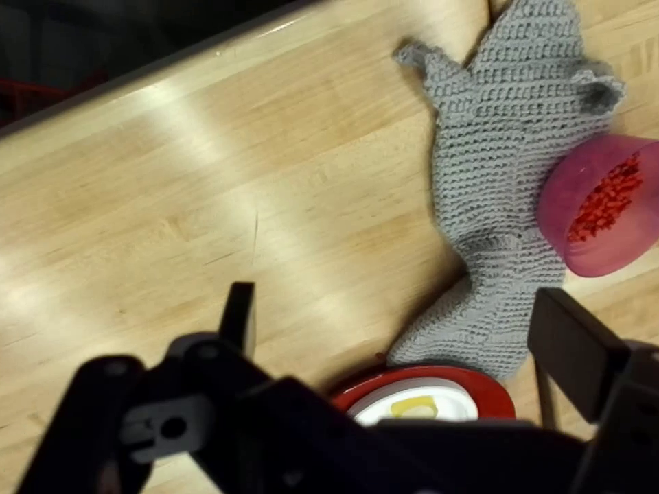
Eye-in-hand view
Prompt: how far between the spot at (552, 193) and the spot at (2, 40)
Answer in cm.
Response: Approximately 121.5 centimeters.

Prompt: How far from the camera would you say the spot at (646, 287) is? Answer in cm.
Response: Somewhere near 53.0 centimeters.

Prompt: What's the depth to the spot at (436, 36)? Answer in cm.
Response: Depth: 35.5 centimeters.

